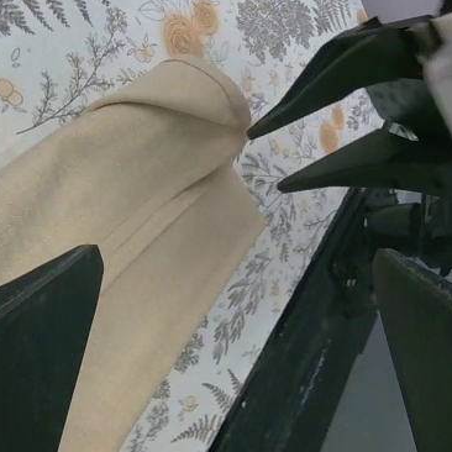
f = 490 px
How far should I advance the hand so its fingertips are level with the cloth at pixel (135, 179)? ~4.9 inches
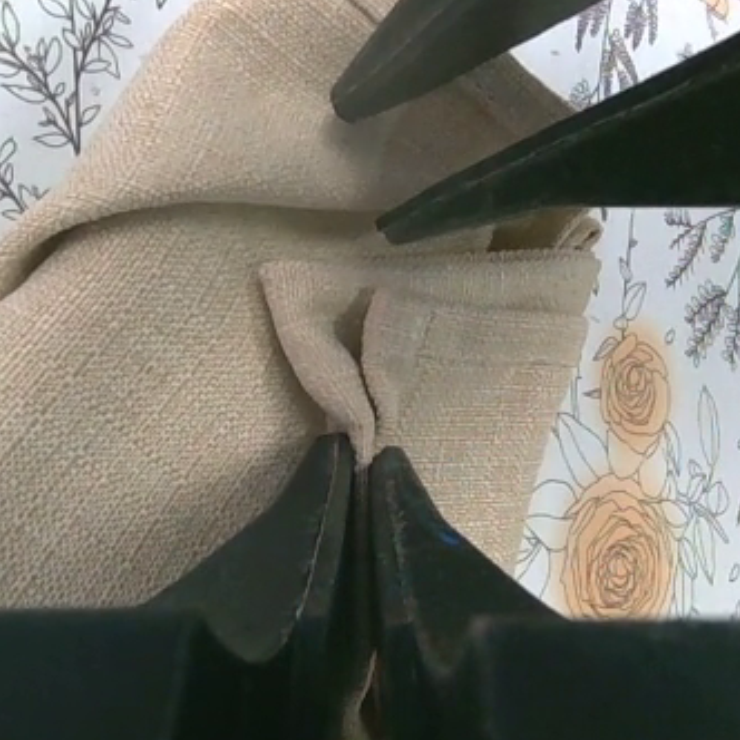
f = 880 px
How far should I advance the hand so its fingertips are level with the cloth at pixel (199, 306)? ~0.4 inches
